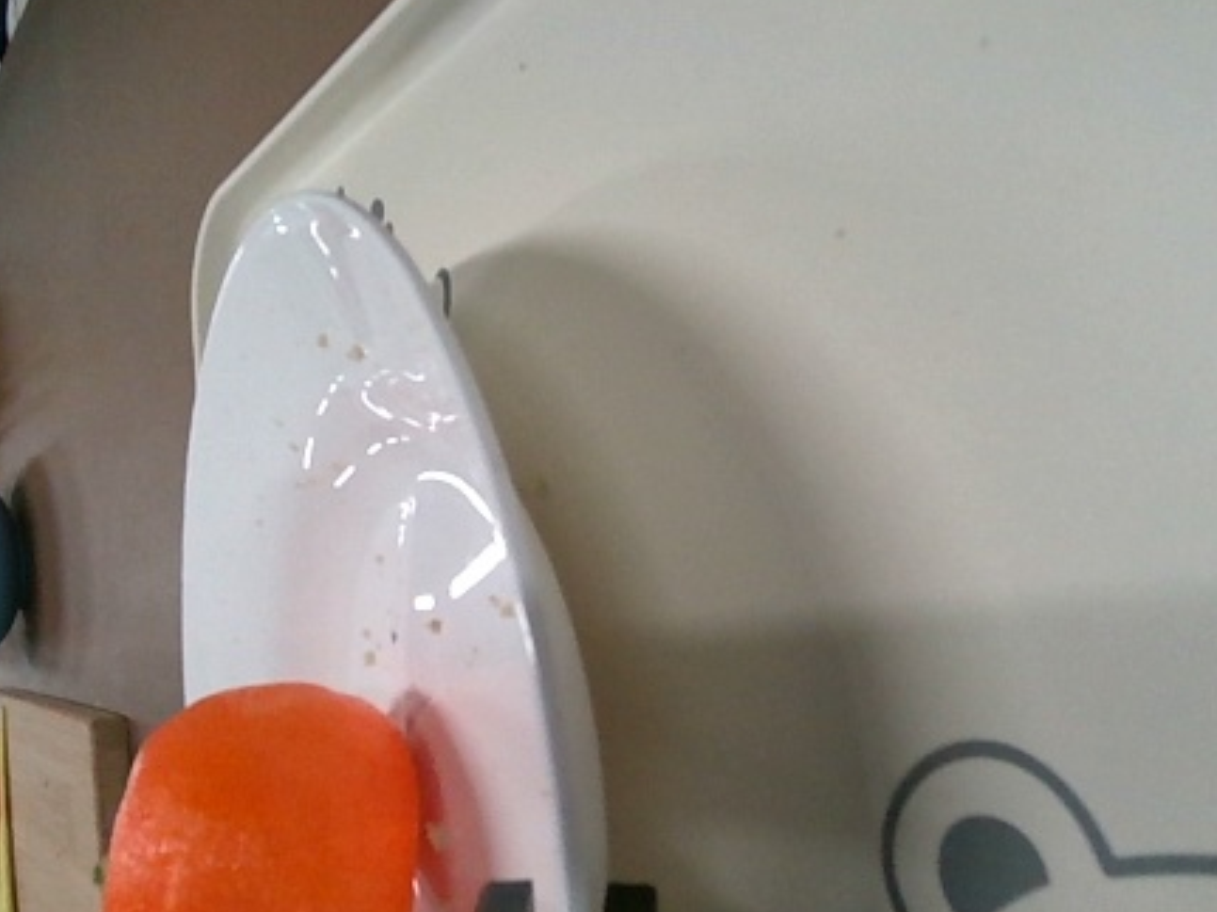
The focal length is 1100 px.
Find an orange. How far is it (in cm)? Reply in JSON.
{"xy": [269, 825], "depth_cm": 18.5}
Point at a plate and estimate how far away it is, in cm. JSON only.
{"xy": [362, 552], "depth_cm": 23.8}
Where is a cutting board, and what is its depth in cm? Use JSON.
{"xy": [66, 749], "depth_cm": 52.8}
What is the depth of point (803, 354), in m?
0.163
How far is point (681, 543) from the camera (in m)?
0.186
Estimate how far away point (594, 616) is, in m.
0.205
